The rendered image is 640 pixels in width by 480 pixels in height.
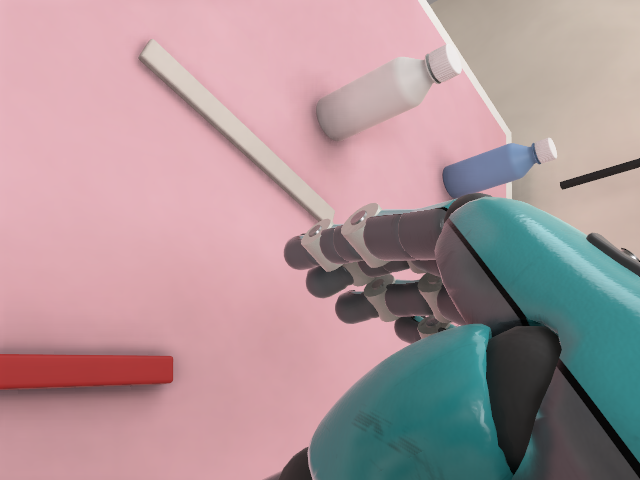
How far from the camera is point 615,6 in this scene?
1054 millimetres

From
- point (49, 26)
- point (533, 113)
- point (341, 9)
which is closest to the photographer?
point (49, 26)

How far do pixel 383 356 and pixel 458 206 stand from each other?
0.399m

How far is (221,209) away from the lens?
367 millimetres

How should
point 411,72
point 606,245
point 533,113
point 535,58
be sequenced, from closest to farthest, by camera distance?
point 606,245 < point 411,72 < point 533,113 < point 535,58

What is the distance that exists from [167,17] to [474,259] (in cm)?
36.3

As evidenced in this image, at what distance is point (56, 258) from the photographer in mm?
272

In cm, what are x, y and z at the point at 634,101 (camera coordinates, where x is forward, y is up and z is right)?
(89.2, 23.4, 53.2)

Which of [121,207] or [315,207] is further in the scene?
[315,207]

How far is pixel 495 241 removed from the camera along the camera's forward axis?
7.3 centimetres

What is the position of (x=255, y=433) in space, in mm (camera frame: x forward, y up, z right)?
(342, -125, -42)

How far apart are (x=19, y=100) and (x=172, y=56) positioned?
0.389 ft

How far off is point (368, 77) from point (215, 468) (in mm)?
322

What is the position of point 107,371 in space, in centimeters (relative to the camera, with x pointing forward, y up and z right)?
(26.5, -6.6, -10.7)

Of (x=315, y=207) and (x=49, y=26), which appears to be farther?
(x=315, y=207)

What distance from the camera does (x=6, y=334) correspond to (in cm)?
24.5

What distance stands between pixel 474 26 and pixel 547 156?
0.895 m

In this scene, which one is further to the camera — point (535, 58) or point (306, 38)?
point (535, 58)

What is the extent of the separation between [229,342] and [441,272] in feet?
0.935

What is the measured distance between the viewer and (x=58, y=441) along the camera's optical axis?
0.251m

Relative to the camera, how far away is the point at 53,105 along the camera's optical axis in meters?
0.291

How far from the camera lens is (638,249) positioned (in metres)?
0.743

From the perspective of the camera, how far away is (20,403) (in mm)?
243
